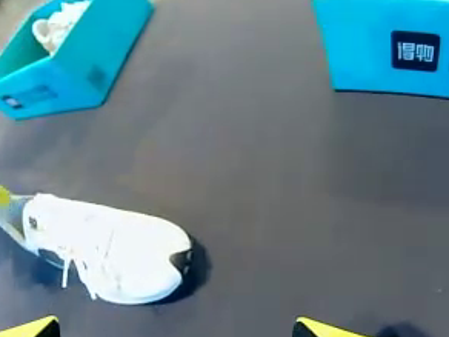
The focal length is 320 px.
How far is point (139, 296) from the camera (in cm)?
31.8
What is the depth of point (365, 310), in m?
0.253
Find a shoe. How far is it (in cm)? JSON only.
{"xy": [131, 257], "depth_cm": 31.9}
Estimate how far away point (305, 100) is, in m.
0.371
